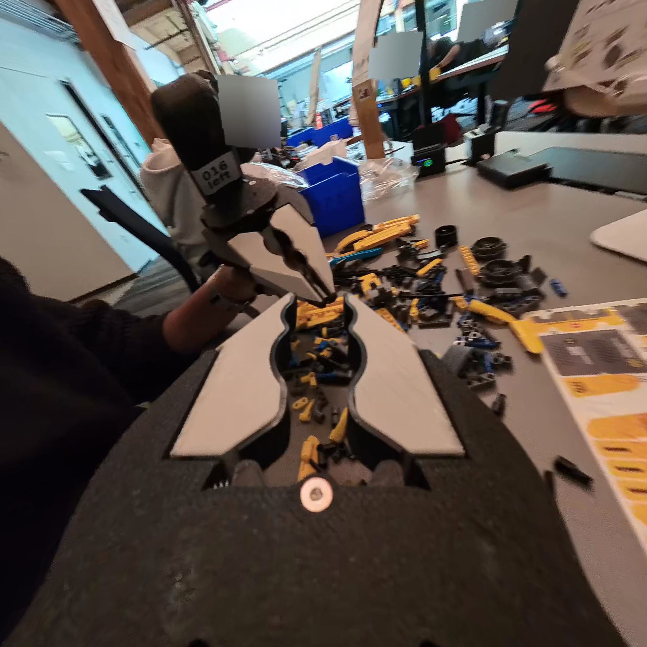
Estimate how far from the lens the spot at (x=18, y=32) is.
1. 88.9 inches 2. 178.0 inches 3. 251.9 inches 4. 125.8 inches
4.
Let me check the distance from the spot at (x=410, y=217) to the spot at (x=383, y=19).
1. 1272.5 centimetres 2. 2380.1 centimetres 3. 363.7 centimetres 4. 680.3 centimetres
4.
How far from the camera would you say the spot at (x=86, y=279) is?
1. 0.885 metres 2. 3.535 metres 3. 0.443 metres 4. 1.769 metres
2.
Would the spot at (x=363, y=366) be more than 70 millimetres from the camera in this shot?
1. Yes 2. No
1.
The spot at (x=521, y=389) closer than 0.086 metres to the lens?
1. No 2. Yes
1.
